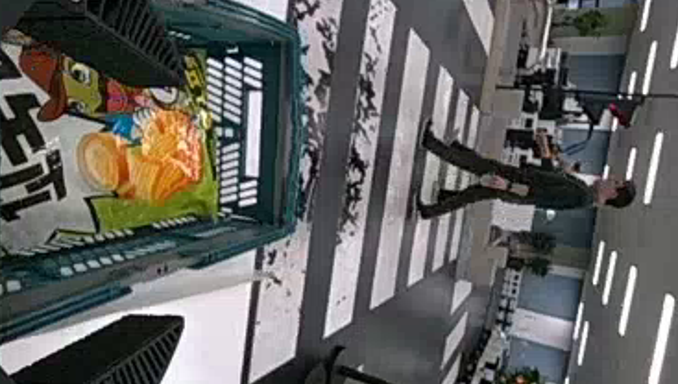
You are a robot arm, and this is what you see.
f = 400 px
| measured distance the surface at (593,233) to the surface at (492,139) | 28.7 ft. |
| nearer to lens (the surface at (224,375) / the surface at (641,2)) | The surface at (224,375). |
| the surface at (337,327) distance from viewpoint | 8.9 ft. |
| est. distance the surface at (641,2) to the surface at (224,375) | 48.4 ft. |
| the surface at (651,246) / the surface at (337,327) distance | 19.9 ft. |
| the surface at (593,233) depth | 42.6 ft. |
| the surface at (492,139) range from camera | 22.1 ft. |
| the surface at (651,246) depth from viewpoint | 20.6 ft. |
